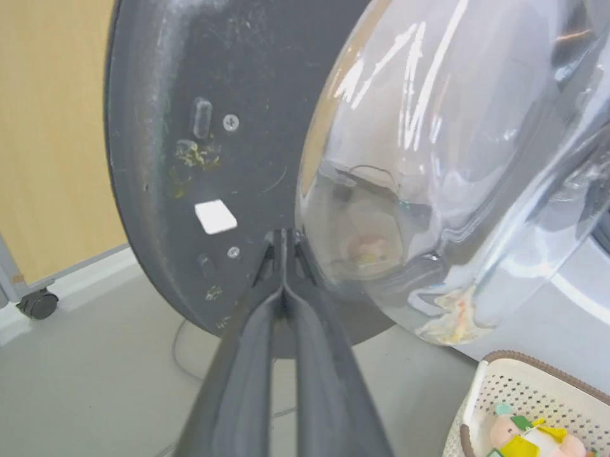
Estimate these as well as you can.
Prompt: From this vantage point, how far off is the surface at (x=502, y=388), in mm? Number only.
Response: 519

Prompt: From this vantage point, how far off is the surface at (x=551, y=326), in mm? Number only.
Response: 507

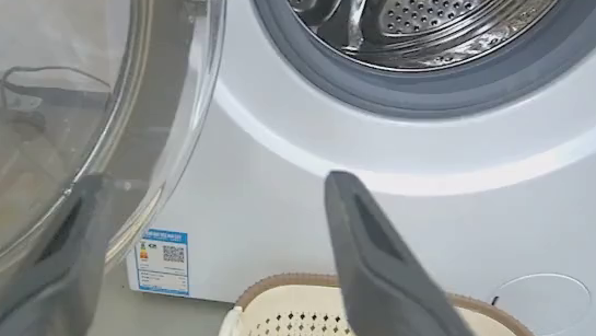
Prompt: From this vantage point, how far off is the surface at (x=558, y=262), in mm? Number only.
Response: 622

Prompt: From this vantage point, how far off is the surface at (x=574, y=178), in mm? Number only.
Response: 559

